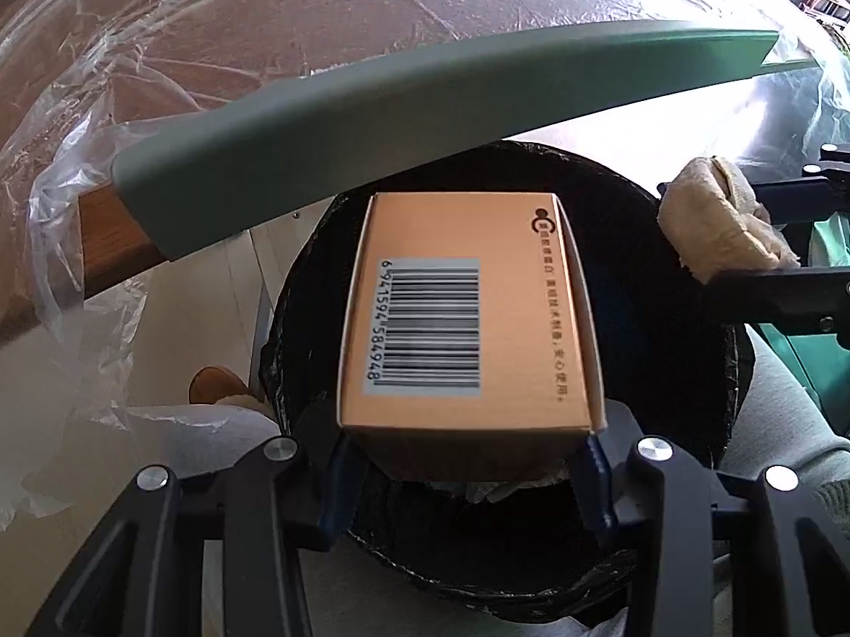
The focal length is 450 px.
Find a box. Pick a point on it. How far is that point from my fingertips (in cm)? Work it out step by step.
Where the fingertips would meet: pixel (464, 381), depth ~ 13.1 cm
Box: pixel (470, 371), depth ~ 7.9 cm
Ahead = object depth - fingertip depth = 7.9 - 13.1 = -5.2 cm
Right of the fingertips ~ 0.1 cm
Down from the fingertips ~ -1.6 cm
Distance = sqrt(ahead**2 + right**2 + down**2) = sqrt((-5.2)**2 + 0.1**2 + (-1.6)**2) = 5.4 cm
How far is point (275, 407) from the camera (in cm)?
16.3
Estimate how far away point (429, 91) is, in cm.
11.0
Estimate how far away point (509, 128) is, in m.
0.14
